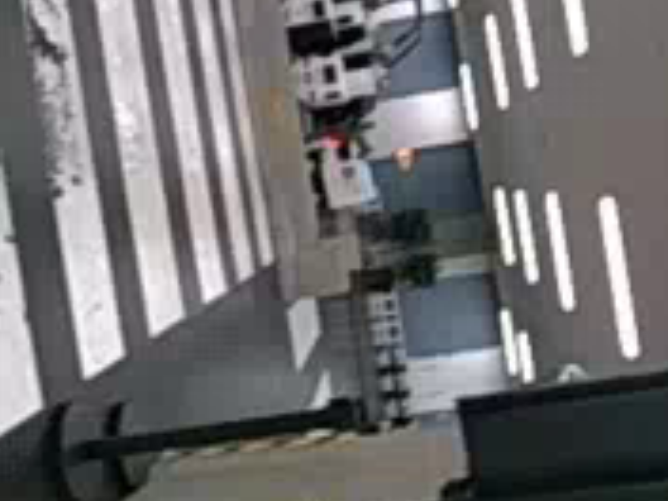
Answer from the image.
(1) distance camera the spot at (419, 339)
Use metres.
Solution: Maybe 10.730 metres.
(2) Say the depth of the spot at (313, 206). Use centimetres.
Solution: It's roughly 770.4 centimetres from the lens.
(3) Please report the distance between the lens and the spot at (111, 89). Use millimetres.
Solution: It's roughly 3348 millimetres from the lens.
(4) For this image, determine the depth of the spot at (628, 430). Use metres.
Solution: The camera is 1.735 metres from the spot at (628, 430).
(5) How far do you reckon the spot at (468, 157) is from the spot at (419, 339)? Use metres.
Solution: That's roughly 2.397 metres.
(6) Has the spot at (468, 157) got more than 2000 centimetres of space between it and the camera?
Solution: No
